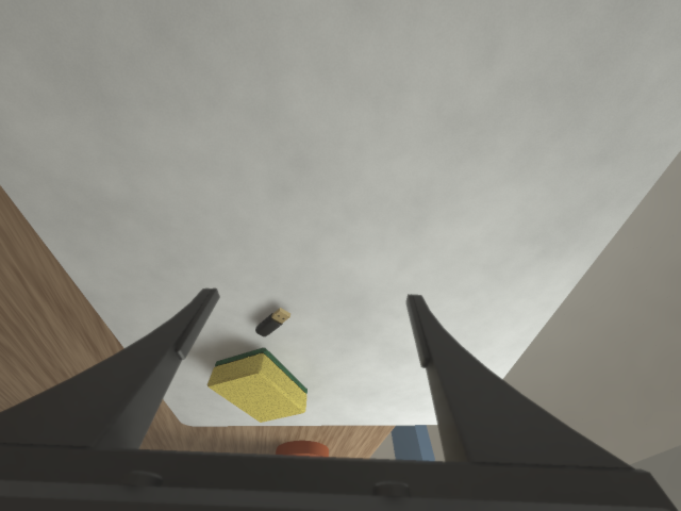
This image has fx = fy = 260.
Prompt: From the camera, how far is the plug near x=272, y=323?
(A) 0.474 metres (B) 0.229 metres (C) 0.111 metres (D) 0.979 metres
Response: B

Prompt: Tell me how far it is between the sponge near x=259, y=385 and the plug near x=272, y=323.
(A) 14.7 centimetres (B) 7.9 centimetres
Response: B

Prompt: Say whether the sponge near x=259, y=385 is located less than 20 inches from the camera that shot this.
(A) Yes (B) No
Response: A

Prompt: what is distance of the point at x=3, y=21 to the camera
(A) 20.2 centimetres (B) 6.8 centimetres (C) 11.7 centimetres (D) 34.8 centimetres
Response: C

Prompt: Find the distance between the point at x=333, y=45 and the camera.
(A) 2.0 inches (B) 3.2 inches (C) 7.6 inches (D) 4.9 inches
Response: D

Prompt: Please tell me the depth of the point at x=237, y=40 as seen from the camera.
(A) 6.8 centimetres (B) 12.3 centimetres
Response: B

